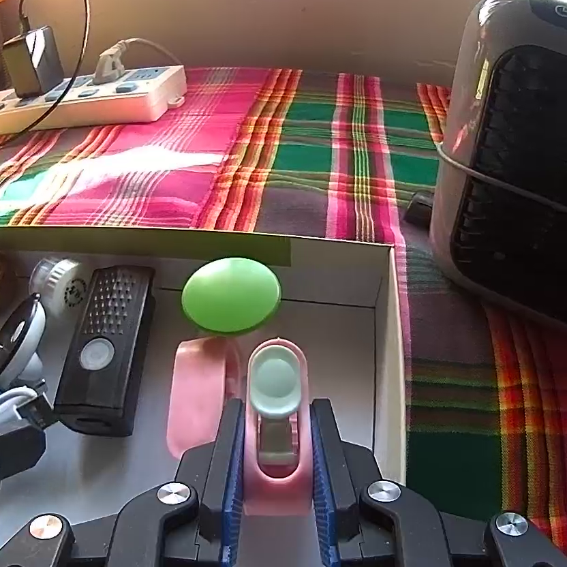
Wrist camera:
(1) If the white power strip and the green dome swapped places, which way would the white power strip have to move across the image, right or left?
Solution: Right
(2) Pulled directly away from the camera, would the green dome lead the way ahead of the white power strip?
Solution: No
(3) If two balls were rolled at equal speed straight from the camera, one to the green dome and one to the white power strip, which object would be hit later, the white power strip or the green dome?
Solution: The white power strip
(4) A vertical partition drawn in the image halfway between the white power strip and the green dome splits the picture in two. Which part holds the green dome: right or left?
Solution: Right
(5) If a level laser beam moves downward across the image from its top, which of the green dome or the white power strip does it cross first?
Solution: The white power strip
